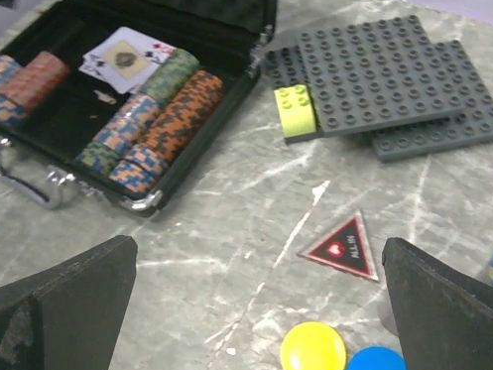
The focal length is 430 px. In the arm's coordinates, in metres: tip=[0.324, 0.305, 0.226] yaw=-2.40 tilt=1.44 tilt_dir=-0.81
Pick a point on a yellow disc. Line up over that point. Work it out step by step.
Yellow disc: at (313, 355)
Going straight down, the gripper lands at: (303, 364)
Error right in the picture ≈ 0.009 m
Error up in the picture ≈ 0.007 m
Picture right, in the arm's axes = (cos(yaw), sin(yaw)) = (cos(-2.40), sin(-2.40)) = (-0.737, -0.675)
Picture up, in the arm's axes = (-sin(yaw), cos(yaw)) = (0.675, -0.737)
Move = error right × picture right + error up × picture up = 0.009 × (-0.737, -0.675) + 0.007 × (0.675, -0.737) = (-0.002, -0.011) m
Goal = tip + move = (0.324, 0.305) + (-0.002, -0.011) = (0.322, 0.294) m
Distance to move = √((-0.002)² + (-0.011)²) = 0.011 m
Lined up before moving (within 0.02 m)? 0.011 < 0.02, so yes
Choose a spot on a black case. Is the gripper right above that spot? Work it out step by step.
Black case: at (196, 1)
Going straight down, the gripper lands at: (303, 364)
Error right in the picture ≈ -0.101 m
Error up in the picture ≈ 0.372 m
Picture right, in the arm's axes = (cos(yaw), sin(yaw)) = (cos(-2.40), sin(-2.40)) = (-0.737, -0.675)
Picture up, in the arm's axes = (-sin(yaw), cos(yaw)) = (0.675, -0.737)
Move = error right × picture right + error up × picture up = -0.101 × (-0.737, -0.675) + 0.372 × (0.675, -0.737) = (0.326, -0.206) m
Goal = tip + move = (0.324, 0.305) + (0.326, -0.206) = (0.650, 0.099) m
Distance to move = √(0.326² + (-0.206)²) = 0.386 m
Lined up (within 0.02 m)? 0.386 ≥ 0.02, so no
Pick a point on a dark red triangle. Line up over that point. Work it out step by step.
Dark red triangle: at (340, 249)
Going straight down, the gripper lands at: (303, 364)
Error right in the picture ≈ 0.035 m
Error up in the picture ≈ 0.094 m
Picture right, in the arm's axes = (cos(yaw), sin(yaw)) = (cos(-2.40), sin(-2.40)) = (-0.737, -0.675)
Picture up, in the arm's axes = (-sin(yaw), cos(yaw)) = (0.675, -0.737)
Move = error right × picture right + error up × picture up = 0.035 × (-0.737, -0.675) + 0.094 × (0.675, -0.737) = (0.038, -0.093) m
Goal = tip + move = (0.324, 0.305) + (0.038, -0.093) = (0.362, 0.212) m
Distance to move = √(0.038² + (-0.093)²) = 0.100 m
Lined up before moving (within 0.02 m)? 0.100 ≥ 0.02, so no
